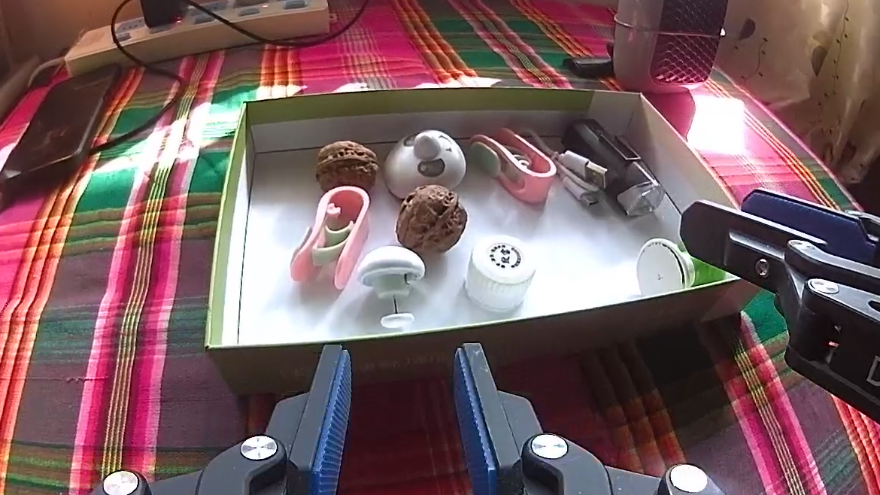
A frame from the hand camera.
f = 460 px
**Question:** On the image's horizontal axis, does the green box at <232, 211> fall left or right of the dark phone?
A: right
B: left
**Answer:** A: right

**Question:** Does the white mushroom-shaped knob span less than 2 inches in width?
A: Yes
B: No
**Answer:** A: Yes

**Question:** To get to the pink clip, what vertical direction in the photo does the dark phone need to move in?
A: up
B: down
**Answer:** B: down

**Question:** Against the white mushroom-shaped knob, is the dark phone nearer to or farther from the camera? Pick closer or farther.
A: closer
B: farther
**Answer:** B: farther

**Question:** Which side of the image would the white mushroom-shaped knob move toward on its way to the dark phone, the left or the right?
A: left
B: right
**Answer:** A: left

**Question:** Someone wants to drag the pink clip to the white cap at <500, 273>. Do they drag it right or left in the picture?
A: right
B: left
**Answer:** A: right

